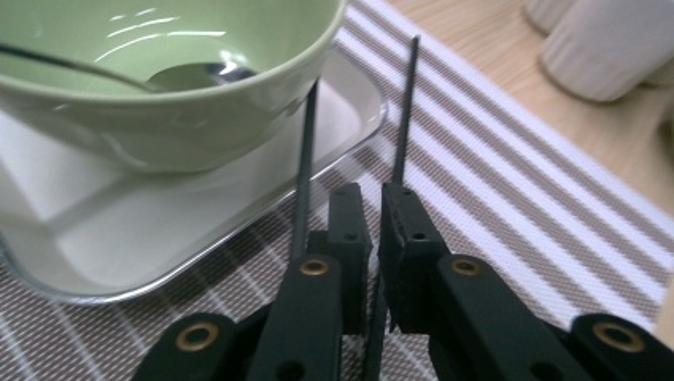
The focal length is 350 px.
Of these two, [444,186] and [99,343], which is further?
[444,186]

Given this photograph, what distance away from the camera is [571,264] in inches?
6.20

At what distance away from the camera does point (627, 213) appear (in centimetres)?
18.1

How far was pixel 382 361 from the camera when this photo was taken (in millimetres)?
117

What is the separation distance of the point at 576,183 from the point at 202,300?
193 millimetres

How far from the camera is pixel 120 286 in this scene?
0.379 ft

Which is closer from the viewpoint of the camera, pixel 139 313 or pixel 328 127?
pixel 139 313

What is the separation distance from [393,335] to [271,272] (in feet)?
0.162

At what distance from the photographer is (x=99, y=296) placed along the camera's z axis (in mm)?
97

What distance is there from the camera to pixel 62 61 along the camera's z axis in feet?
0.392

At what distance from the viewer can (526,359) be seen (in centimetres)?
4.7

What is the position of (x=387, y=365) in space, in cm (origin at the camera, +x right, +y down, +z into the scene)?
(1.7, 6.0, 11.7)

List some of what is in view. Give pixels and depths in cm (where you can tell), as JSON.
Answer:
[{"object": "spoon", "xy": [191, 75]}, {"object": "white tray", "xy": [120, 238], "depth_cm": 12.4}]

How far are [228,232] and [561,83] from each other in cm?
23.0

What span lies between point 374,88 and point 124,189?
0.116 metres

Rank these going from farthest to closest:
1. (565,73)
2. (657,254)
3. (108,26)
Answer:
(565,73), (657,254), (108,26)

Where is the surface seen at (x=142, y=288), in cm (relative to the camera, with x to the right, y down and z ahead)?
(-5.7, 2.9, 10.0)

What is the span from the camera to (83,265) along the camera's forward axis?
0.383 ft
